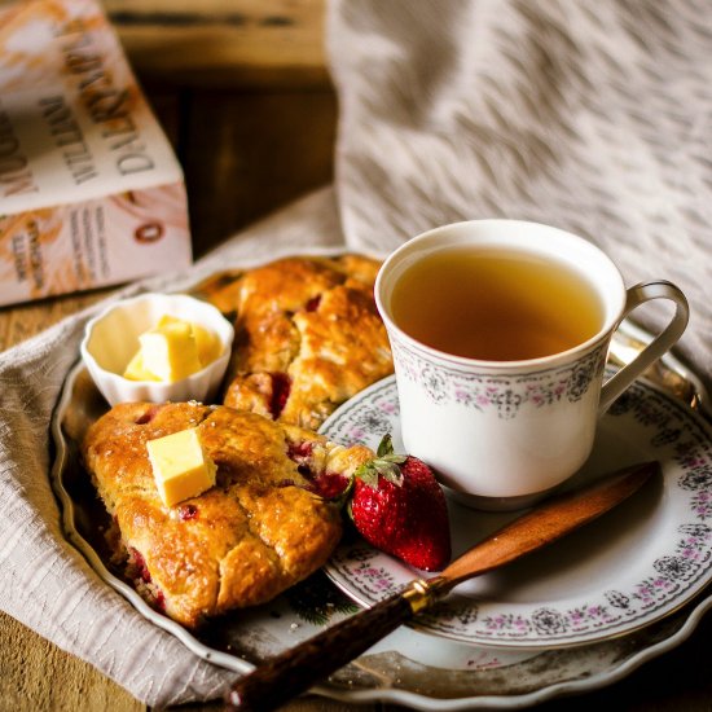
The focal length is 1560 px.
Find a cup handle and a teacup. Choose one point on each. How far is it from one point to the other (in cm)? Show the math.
Cup handle: pixel (654, 344), depth: about 53.4 cm
Teacup: pixel (505, 363), depth: about 48.5 cm
Difference in the image plane: about 5.6 cm
Depth difference = 53.4 - 48.5 = 4.9 cm
Total distance = sqrt(difference in the image plane^2 + depth difference^2) = sqrt(5.6^2 + 4.9^2) = 7.4 cm
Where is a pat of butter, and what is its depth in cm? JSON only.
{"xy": [172, 351], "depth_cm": 57.4}
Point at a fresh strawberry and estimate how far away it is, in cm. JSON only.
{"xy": [401, 509], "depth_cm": 50.2}
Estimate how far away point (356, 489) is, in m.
0.513
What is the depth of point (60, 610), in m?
0.511
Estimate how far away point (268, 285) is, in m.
0.624
